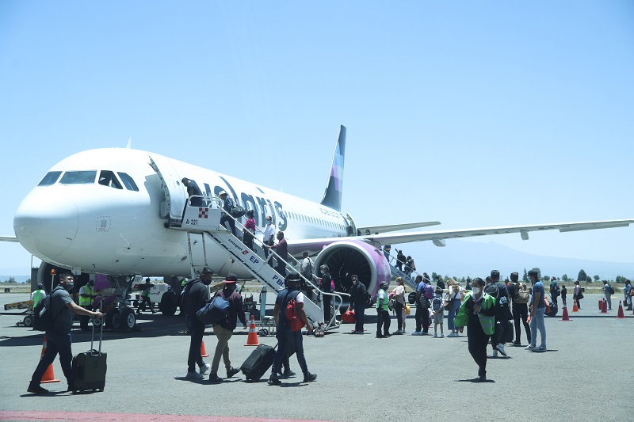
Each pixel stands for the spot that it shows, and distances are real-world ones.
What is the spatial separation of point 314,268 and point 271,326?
3.37 metres

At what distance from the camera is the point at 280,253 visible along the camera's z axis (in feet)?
57.0

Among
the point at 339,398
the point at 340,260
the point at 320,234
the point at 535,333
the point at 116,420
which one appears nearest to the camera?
the point at 116,420

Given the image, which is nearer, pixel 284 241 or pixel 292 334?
pixel 292 334

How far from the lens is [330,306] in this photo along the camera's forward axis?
17672mm

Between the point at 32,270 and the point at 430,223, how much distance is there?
14.7 meters

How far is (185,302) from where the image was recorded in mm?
10078

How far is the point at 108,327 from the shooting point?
15.5m

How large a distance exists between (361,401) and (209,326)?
435 inches

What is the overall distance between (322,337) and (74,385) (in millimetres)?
7696

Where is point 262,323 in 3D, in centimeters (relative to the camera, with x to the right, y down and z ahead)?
(-130, 269, 1565)

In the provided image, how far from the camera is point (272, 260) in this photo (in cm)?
1767

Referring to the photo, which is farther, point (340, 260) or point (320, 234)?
point (320, 234)

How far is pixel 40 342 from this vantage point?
44.2 feet

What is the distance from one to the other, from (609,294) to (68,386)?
27.0 meters

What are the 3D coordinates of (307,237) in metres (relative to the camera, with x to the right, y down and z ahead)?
(-0.36, 1.08, 26.22)

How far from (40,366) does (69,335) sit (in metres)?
0.50

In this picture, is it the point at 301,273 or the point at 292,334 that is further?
the point at 301,273

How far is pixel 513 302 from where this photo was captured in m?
13.9

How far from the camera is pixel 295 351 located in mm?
9016

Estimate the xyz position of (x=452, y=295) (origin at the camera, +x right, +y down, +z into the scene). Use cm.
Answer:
(326, 203, 1572)

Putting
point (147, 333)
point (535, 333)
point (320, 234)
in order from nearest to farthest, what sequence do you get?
point (535, 333)
point (147, 333)
point (320, 234)

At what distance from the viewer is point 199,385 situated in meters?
8.47
